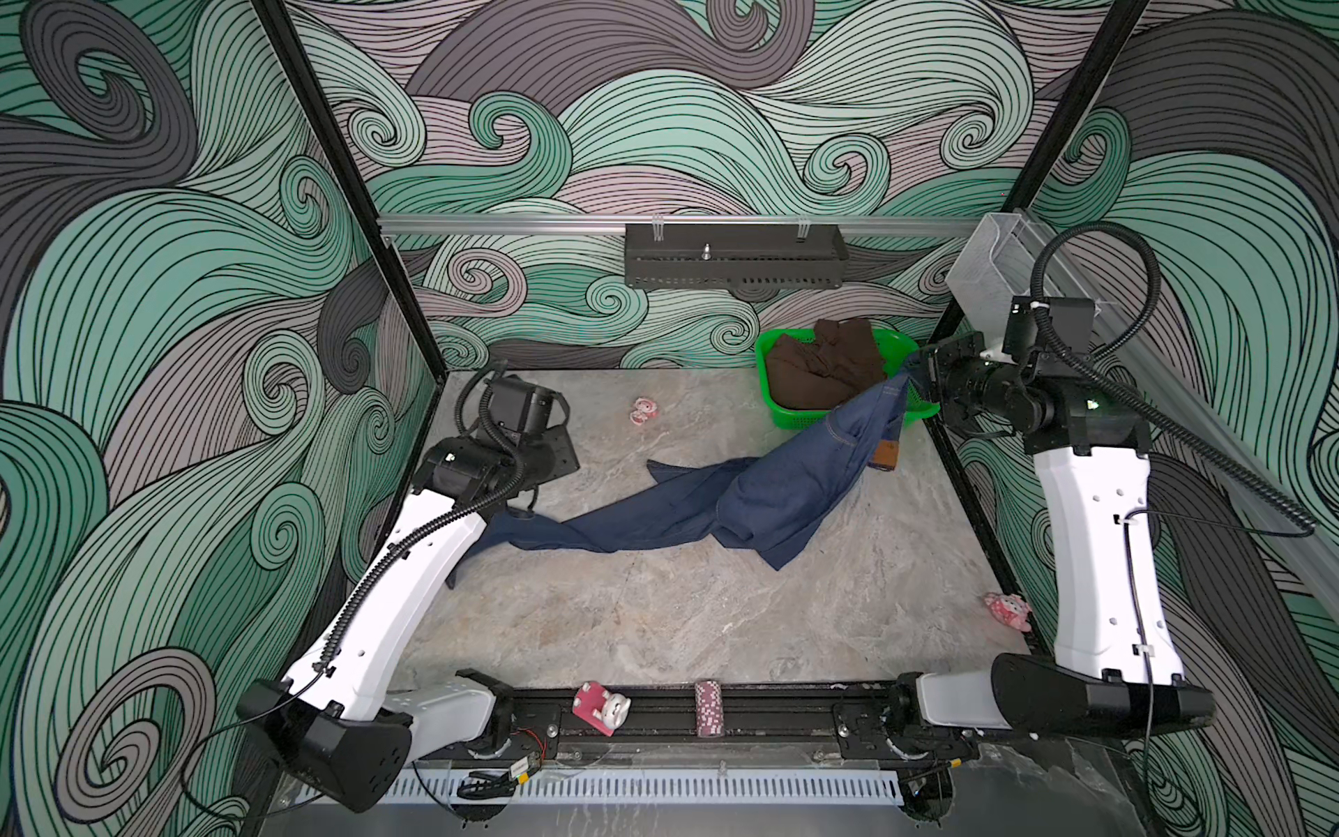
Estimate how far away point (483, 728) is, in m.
0.63
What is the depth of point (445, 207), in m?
0.98
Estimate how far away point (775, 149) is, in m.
0.90
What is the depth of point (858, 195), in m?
0.96
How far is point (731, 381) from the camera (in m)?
1.25
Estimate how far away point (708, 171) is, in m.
0.92
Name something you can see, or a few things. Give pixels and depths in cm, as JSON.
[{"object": "small pink white toy", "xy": [643, 408], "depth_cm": 113.3}, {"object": "black base rail", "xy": [846, 719], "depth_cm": 74.2}, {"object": "pink dotted cylinder block", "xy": [709, 704], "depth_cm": 74.3}, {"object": "horizontal aluminium back rail", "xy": [832, 222], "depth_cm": 97.9}, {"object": "brown folded trousers", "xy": [793, 357], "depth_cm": 115.9}, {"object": "pink white clip object", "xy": [607, 710], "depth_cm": 70.3}]
